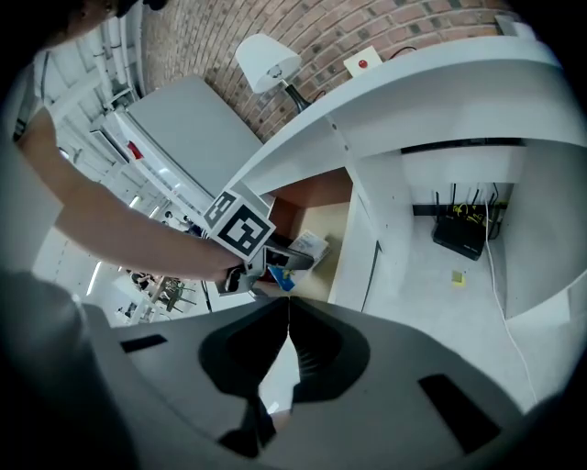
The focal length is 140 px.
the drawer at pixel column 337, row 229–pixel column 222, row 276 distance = 0.275 m
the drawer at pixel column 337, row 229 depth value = 0.340 m
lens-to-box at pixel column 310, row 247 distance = 0.301 m
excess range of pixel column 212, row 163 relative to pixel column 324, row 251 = 0.363 m
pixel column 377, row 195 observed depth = 0.239 m
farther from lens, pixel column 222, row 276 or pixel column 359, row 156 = Pixel column 222, row 276
